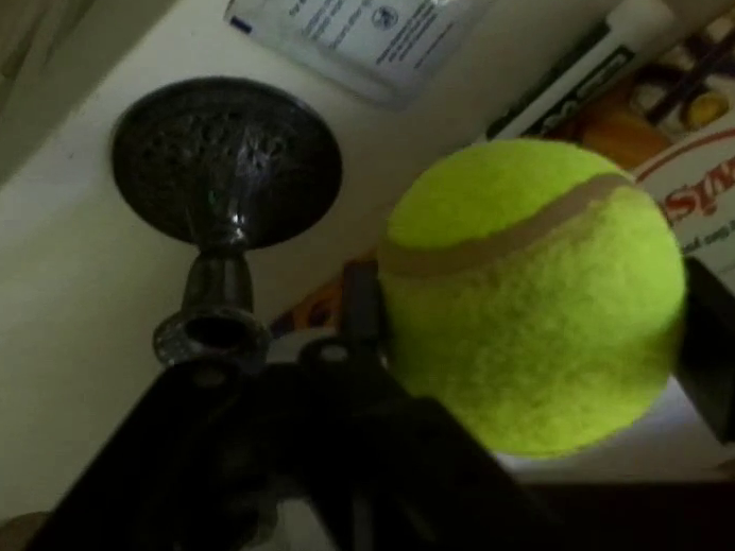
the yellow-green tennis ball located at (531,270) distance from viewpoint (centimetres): 13.2
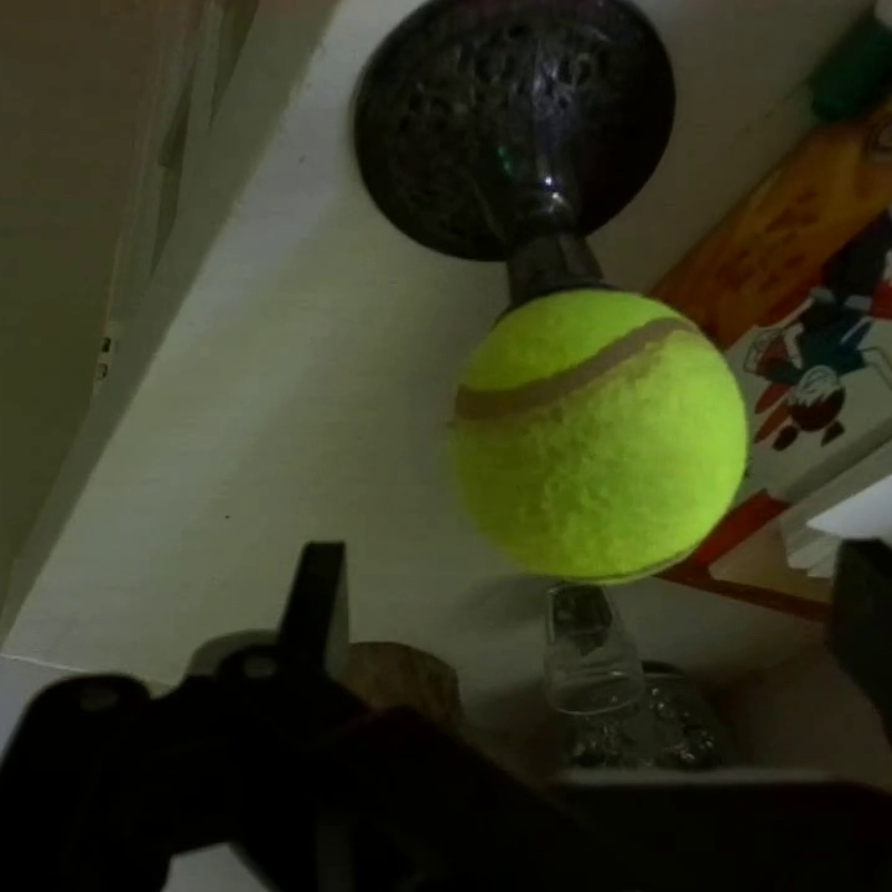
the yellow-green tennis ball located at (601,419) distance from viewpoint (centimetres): 17.1
